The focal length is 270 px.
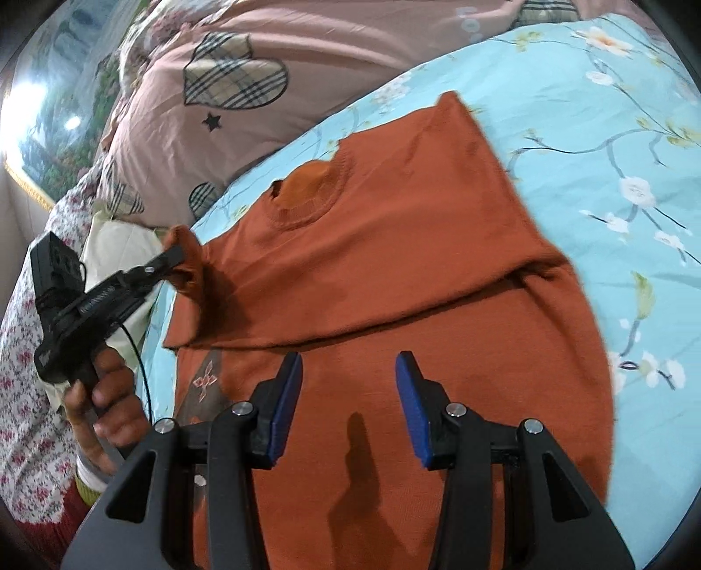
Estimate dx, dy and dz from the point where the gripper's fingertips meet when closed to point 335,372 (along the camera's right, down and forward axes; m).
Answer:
(-0.010, 0.026, 0.067)

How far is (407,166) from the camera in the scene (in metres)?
0.240

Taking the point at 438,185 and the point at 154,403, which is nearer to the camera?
the point at 438,185

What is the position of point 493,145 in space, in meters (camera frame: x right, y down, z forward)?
(0.129, -0.127, 0.189)

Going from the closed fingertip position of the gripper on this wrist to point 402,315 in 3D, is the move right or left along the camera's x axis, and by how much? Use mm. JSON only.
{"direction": "right", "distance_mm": 35}

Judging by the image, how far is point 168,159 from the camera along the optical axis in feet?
1.433

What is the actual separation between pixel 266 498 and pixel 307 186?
33.6 centimetres

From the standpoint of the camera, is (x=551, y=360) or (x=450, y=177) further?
(x=450, y=177)

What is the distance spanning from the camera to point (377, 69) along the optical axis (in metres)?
0.318

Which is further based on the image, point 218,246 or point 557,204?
point 218,246

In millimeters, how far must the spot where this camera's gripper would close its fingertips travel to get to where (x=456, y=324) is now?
68

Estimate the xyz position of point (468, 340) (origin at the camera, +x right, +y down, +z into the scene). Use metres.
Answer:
(0.068, 0.028, 0.139)

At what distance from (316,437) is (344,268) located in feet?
0.485

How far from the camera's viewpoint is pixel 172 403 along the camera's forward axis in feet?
1.115

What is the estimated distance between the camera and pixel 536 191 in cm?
15.0

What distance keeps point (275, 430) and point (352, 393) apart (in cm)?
11.1

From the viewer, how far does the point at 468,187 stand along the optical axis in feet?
0.609

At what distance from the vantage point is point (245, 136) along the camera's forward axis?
422 mm

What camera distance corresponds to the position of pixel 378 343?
184 mm

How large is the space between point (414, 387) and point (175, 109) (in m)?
0.578

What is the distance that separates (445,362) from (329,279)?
144 mm

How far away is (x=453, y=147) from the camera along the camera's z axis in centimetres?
20.6

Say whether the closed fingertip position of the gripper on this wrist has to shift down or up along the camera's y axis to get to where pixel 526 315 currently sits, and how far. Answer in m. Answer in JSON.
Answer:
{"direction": "up", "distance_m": 0.023}

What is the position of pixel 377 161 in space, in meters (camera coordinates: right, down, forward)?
(0.032, -0.140, 0.269)

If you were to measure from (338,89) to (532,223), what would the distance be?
1.264 ft

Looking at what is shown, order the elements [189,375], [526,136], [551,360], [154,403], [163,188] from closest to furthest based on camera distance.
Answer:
1. [551,360]
2. [526,136]
3. [189,375]
4. [154,403]
5. [163,188]

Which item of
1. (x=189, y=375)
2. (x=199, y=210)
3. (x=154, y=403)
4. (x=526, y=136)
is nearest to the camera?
(x=526, y=136)
